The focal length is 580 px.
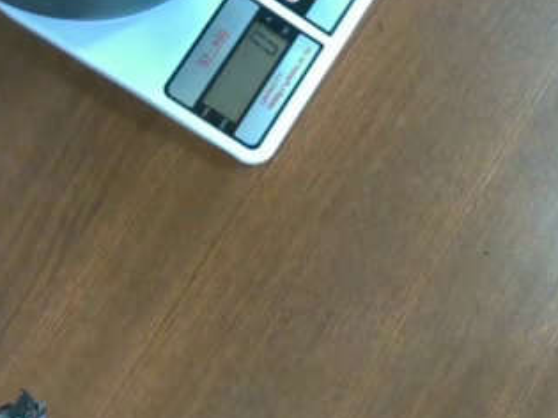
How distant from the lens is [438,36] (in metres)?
0.32

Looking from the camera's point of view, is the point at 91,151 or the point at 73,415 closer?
the point at 73,415

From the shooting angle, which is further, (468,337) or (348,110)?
(348,110)

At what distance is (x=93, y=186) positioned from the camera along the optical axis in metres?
0.31

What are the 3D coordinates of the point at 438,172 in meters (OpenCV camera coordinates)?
(0.087, -0.020, 0.309)

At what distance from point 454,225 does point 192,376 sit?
159 mm

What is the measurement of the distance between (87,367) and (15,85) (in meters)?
0.16

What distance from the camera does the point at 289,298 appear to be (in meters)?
0.30

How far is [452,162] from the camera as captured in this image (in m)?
0.31

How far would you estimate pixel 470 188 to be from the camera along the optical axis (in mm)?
307

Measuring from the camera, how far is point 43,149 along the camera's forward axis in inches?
12.46

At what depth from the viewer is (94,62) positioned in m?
0.30

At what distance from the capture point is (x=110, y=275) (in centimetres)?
30.4

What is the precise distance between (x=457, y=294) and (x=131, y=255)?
173 millimetres

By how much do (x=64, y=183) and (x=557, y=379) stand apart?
280mm

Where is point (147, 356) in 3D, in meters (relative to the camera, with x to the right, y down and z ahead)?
(-0.067, 0.076, 0.297)

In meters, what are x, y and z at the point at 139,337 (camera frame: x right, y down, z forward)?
(-0.071, 0.066, 0.299)

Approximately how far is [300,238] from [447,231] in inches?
3.11

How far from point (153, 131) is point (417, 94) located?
5.71 inches

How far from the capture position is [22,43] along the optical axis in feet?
1.07
